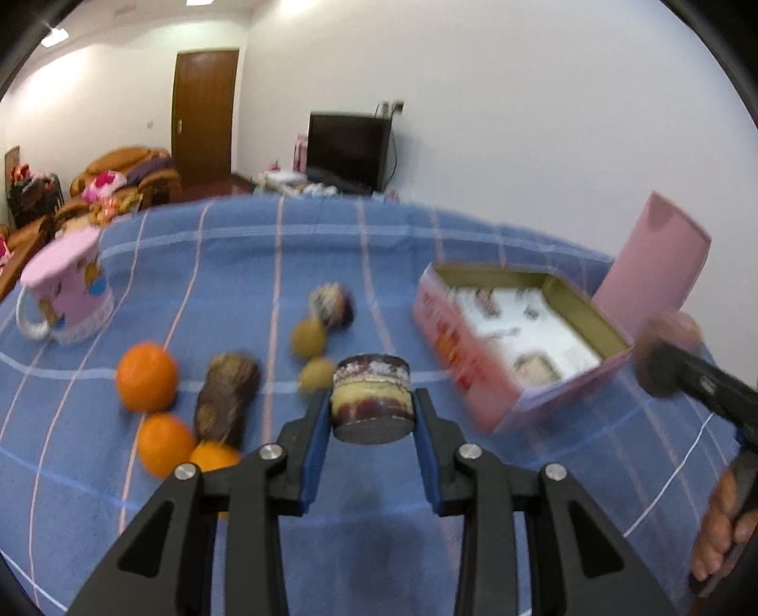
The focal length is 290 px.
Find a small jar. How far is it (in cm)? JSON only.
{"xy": [371, 398], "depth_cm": 9.8}
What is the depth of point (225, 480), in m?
0.07
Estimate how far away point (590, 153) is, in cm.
71.2
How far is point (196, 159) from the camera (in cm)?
299.2
